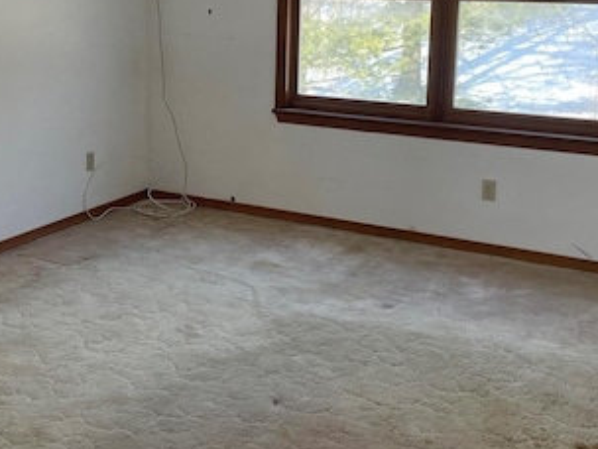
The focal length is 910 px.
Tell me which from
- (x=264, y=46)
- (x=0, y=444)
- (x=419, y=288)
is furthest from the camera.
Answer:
(x=264, y=46)

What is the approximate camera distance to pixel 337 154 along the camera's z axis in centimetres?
519

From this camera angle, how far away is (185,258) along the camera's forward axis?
15.3ft

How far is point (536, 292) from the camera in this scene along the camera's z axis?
14.5 ft

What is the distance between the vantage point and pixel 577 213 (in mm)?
4714

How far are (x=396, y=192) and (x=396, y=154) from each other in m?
0.21

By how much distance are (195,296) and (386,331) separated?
2.90ft

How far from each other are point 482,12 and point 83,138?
2307 mm

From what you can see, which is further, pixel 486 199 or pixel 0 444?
pixel 486 199

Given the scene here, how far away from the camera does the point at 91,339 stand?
3.68 meters

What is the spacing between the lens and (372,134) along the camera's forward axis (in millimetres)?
5070

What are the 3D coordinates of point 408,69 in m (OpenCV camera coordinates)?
(0.59, -0.84, 4.96)

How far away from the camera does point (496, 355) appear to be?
3.73 meters

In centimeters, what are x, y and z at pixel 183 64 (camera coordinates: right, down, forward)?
(-70, -98, 546)

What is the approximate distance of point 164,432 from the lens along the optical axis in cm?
303

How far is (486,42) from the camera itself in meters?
4.72

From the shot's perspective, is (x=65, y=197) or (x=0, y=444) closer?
(x=0, y=444)

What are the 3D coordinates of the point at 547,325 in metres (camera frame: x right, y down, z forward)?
(1.05, 0.42, 4.05)

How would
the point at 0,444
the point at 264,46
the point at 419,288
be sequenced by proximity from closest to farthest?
the point at 0,444, the point at 419,288, the point at 264,46

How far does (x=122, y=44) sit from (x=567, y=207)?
2650 millimetres

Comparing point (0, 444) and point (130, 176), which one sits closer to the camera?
point (0, 444)

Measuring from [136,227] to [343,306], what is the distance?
1525 mm

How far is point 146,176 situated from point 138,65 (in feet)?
2.35
